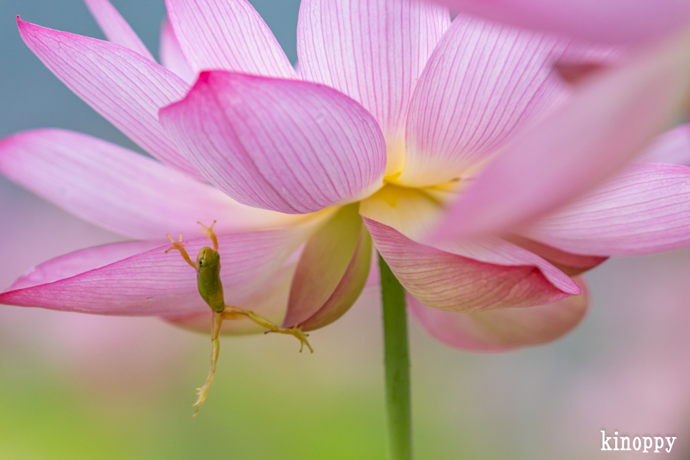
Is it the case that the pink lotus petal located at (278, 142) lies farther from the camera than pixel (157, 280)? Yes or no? No
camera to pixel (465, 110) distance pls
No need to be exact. 0.29 m
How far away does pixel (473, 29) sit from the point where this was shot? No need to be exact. 0.28 m
